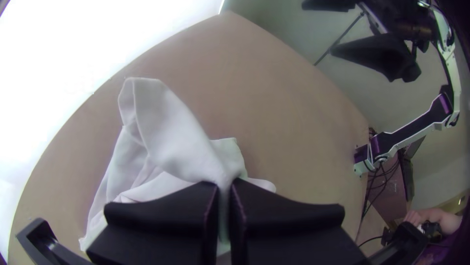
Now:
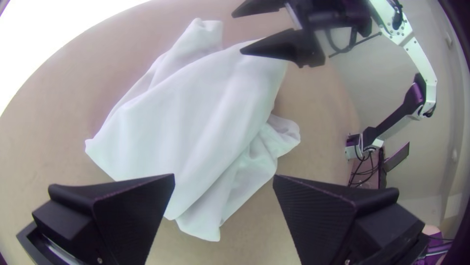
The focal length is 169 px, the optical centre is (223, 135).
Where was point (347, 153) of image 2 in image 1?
[357, 170]
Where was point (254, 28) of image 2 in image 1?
[212, 75]
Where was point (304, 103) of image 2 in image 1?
[288, 142]
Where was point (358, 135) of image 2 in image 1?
[366, 146]
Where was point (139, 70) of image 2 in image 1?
[102, 171]
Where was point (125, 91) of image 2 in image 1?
[96, 193]
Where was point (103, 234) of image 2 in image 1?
on the gripper
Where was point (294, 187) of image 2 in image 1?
on the gripper
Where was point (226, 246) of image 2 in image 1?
out of view
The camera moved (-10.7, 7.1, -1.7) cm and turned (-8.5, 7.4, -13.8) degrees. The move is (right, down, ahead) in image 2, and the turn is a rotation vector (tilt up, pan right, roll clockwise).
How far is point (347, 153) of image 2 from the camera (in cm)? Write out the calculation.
In image 1: (357, 170)
Lens distortion: too large to triangulate
Depth ≈ 47.5 cm
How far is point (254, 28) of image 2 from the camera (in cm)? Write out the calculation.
In image 1: (212, 75)
Lens distortion: too large to triangulate
Depth ≈ 35.0 cm
